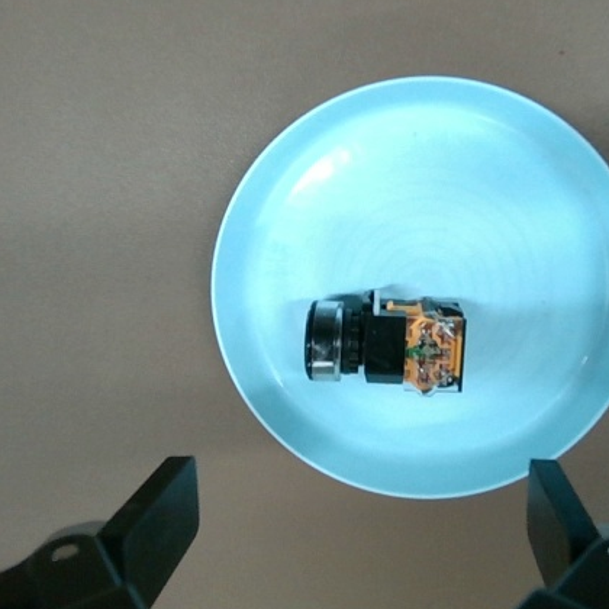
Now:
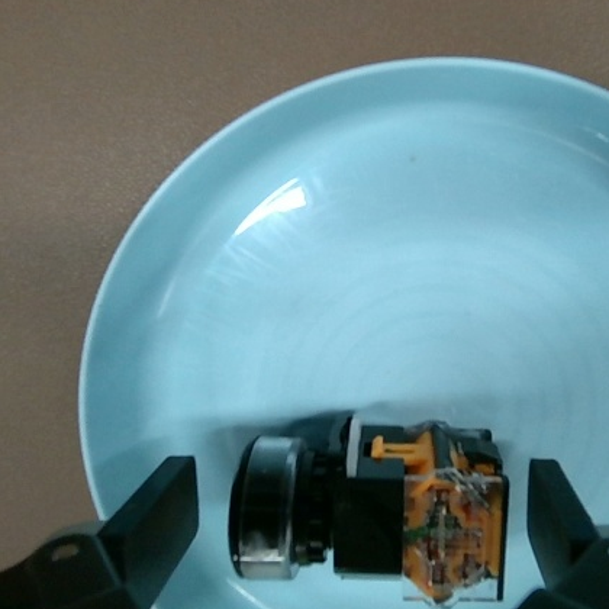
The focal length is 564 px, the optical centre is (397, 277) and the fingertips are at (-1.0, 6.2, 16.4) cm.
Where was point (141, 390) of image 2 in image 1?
[245, 276]
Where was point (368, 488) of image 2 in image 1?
[386, 321]
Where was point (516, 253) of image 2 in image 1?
[476, 193]
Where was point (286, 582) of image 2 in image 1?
[337, 383]
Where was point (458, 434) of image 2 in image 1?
[438, 304]
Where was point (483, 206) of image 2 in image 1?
[457, 165]
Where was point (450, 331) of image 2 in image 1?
[434, 239]
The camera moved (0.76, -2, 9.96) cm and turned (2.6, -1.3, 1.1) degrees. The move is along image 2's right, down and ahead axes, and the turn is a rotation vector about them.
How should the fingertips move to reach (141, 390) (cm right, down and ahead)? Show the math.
Same point in image 1: (245, 276)
Lens distortion: small
Corrected for the turn = (245, 276) rotated by (-2.6, 1.3, -1.1) degrees = (259, 304)
Disparity in x = 259 - 141 = 118 px
Pixels from centre = 259 - 397 = -138 px
Depth = (focal length * move right - pixels from centre * move ahead) / disparity = (564 * 0.76 - (-138) * 9.96) / 118 = (428.64 - (-1374.48)) / 118 = 1803.12 / 118 = 15.3 cm
Right of the camera = (x - centre x) * depth / focal length = (141 - 397) * 15.3 / 564 = -6.9 cm
Down from the camera = (y - centre y) * depth / focal length = (390 - 277) * 15.3 / 564 = 3.1 cm
From the fingertips = (right, down, depth) - fingertips = (-6.9, 3.1, 15.3) - (-1.0, 6.2, 16.4) = (-5.9, -3.1, -1.1) cm
If I closed now, would that point be between the fingertips? no
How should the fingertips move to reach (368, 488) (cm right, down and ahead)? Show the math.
Same point in image 1: (386, 321)
Lens distortion: small
Corrected for the turn = (386, 321) rotated by (-2.6, 1.3, -1.1) degrees = (400, 347)
Disparity in y = 347 - 488 = -141 px
Pixels from centre = 347 - 277 = 70 px
Depth = (focal length * move down - pixels from centre * move ahead) / disparity = (564 * (-2) - 70 * 9.96) / (-141) = (-1128 - 697.2) / (-141) = -1825.2 / (-141) = 12.9 cm
Right of the camera = (x - centre x) * depth / focal length = (368 - 397) * 12.9 / 564 = -0.7 cm
Down from the camera = (y - centre y) * depth / focal length = (488 - 277) * 12.9 / 564 = 4.8 cm
From the fingertips = (right, down, depth) - fingertips = (-0.7, 4.8, 12.9) - (-1.0, 6.2, 16.4) = (0.3, -1.4, -3.5) cm
If I closed now, would that point be between the fingertips? maybe
